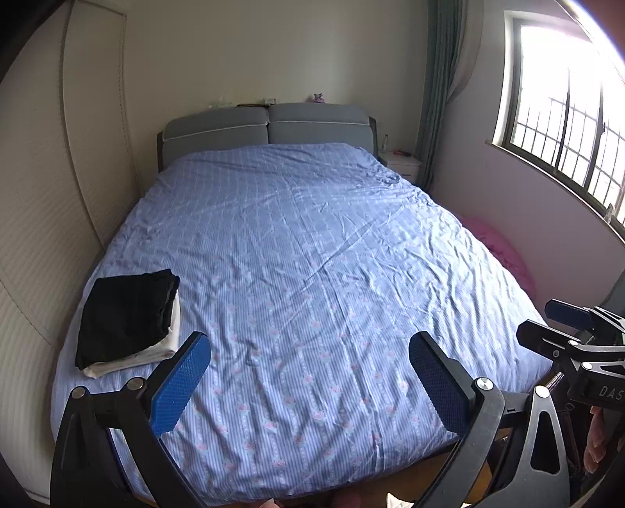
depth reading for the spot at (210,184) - 122 cm
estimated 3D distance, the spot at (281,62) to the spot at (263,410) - 232 cm
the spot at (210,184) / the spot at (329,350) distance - 112 cm
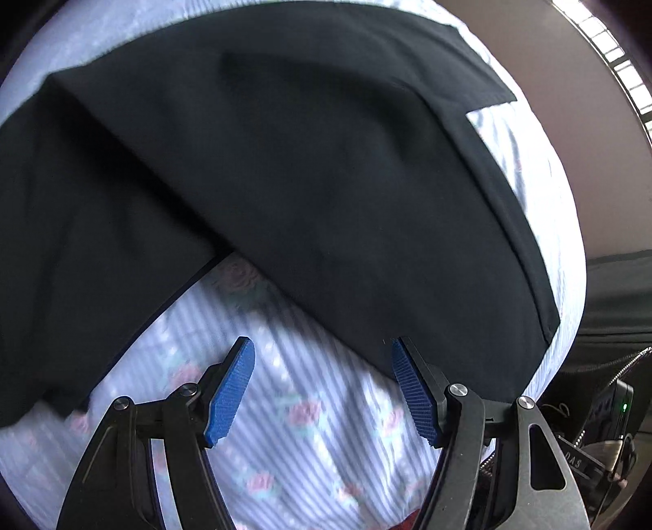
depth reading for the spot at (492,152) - 18 cm
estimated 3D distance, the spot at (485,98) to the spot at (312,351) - 33 cm
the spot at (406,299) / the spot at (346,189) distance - 7 cm
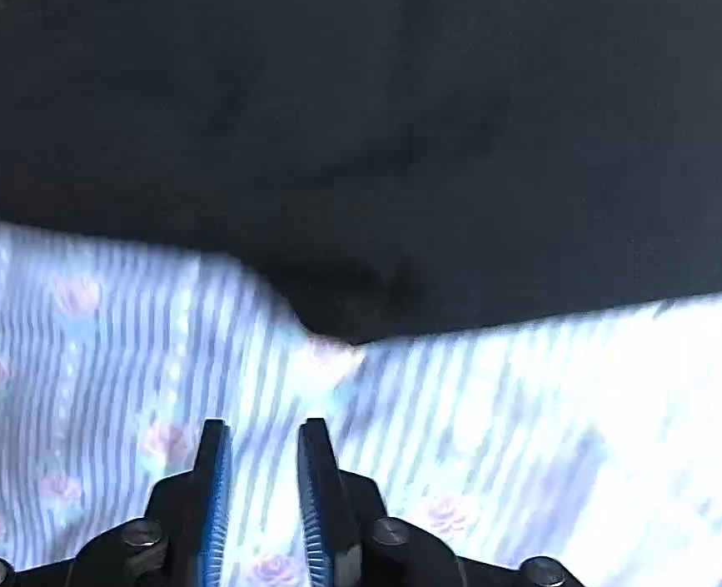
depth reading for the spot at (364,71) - 15 cm
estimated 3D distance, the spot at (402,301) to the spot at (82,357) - 12 cm
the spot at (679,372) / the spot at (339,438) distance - 12 cm
